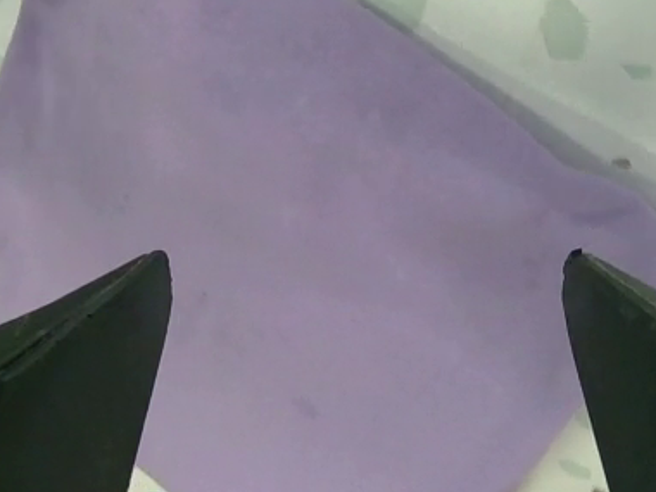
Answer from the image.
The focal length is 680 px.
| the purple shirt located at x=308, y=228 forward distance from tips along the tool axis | 6.2 cm |
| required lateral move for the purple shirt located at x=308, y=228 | Left |
